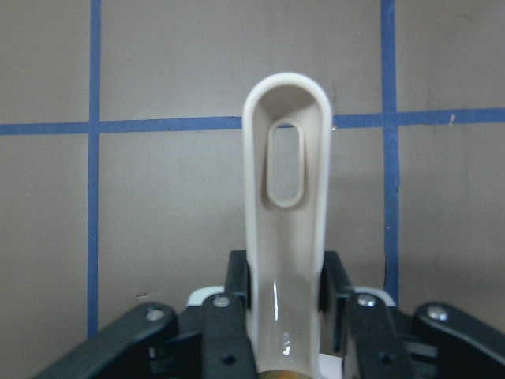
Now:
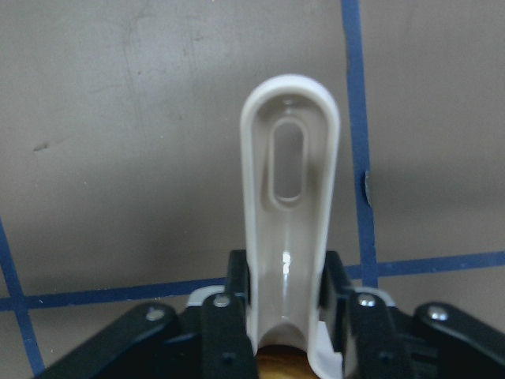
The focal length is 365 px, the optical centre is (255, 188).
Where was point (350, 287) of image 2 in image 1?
on the gripper
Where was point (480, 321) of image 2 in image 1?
on the gripper
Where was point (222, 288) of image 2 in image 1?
on the gripper
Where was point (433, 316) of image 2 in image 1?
on the gripper
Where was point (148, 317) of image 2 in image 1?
on the gripper
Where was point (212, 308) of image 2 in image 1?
on the gripper
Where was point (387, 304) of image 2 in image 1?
on the gripper
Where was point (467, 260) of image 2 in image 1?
out of view
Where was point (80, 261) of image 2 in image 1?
out of view
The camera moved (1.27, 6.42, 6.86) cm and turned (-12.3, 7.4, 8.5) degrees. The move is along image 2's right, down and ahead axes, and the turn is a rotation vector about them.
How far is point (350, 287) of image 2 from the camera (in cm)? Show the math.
Same point in image 1: it moves with the camera, so can't triangulate
Estimated depth ≈ 12.2 cm
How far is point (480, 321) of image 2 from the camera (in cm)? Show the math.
Same point in image 1: it moves with the camera, so can't triangulate
Estimated depth ≈ 9.8 cm
